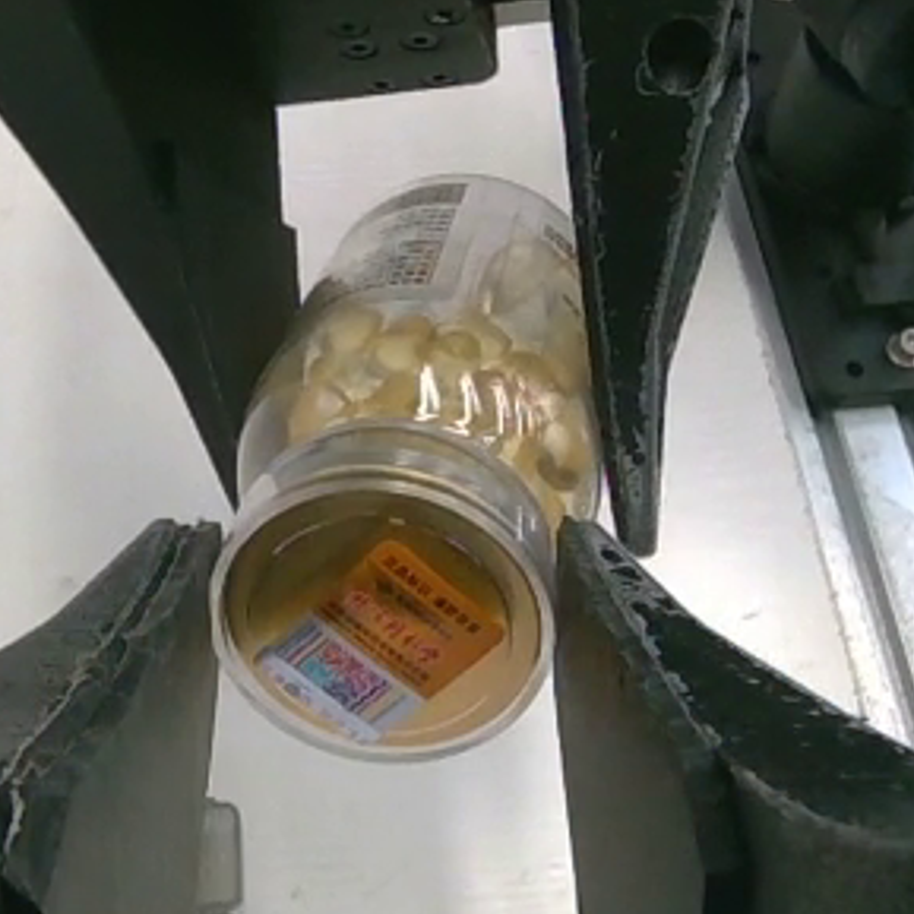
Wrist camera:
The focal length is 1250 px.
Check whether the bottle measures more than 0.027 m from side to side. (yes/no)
Yes.
